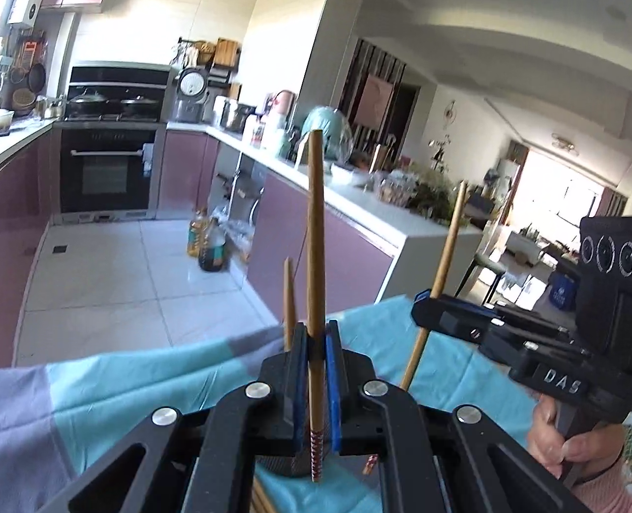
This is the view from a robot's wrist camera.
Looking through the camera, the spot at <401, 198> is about 107.1cm away.
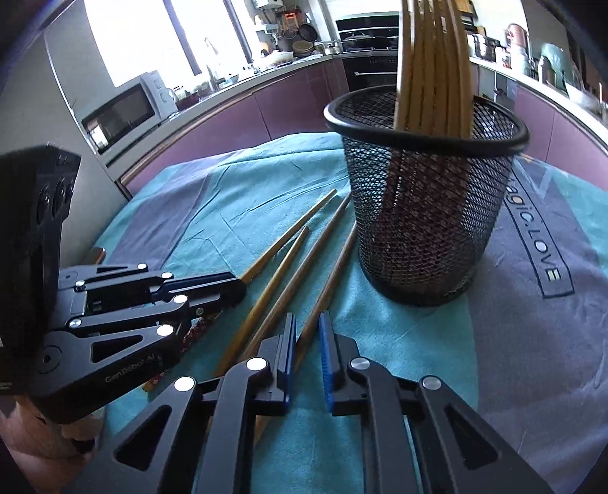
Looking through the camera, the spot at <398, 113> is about 9.5cm away.
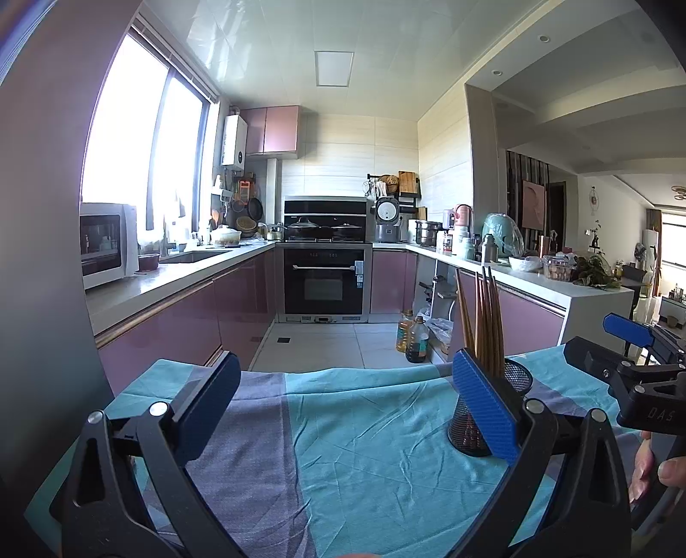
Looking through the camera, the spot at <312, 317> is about 257.7cm away.
